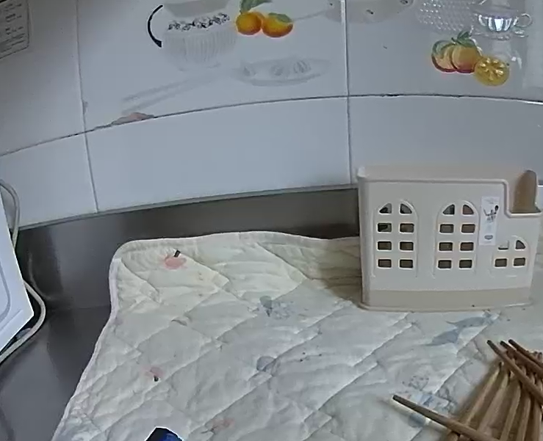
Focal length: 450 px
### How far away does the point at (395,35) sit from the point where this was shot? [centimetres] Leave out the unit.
49.0

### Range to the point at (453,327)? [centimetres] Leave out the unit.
40.7

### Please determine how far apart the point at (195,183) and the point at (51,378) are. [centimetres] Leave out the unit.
28.3

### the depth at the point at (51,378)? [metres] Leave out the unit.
0.432

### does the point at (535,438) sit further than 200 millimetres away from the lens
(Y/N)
Y

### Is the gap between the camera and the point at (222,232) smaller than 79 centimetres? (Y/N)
Y

